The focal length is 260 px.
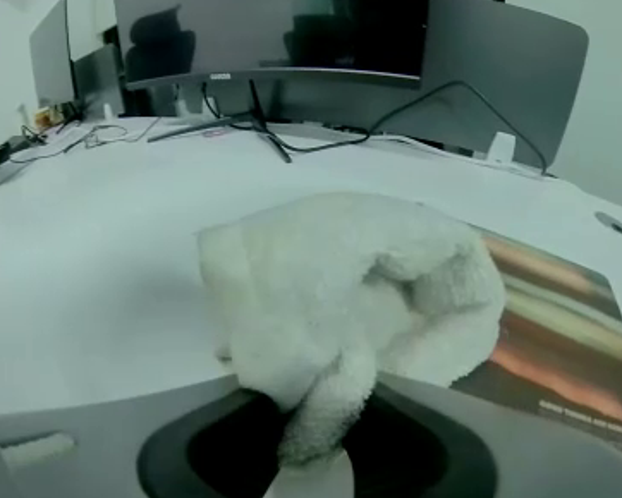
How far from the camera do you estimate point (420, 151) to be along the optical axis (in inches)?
15.22

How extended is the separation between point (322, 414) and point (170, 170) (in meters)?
0.350

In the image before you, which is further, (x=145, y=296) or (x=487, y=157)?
(x=487, y=157)

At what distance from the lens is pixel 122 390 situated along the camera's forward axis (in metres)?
0.111

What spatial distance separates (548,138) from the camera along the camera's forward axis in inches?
11.33

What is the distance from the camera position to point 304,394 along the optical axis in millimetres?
82

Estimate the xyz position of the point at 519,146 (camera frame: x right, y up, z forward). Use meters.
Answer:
(0.327, 0.162, 0.320)

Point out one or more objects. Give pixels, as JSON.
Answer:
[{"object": "cloth", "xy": [356, 289]}]

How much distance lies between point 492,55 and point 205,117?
57.8 centimetres

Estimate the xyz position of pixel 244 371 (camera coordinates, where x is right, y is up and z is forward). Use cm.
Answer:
(-2.3, -4.1, 8.2)

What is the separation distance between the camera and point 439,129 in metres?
0.371

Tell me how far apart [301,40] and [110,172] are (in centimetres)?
33.2

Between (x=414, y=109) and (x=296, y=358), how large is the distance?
42.7 cm

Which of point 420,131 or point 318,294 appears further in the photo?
point 420,131

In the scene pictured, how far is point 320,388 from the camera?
8.0 centimetres

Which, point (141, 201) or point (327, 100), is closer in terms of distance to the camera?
point (141, 201)

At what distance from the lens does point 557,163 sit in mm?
309

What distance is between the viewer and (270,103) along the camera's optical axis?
487mm
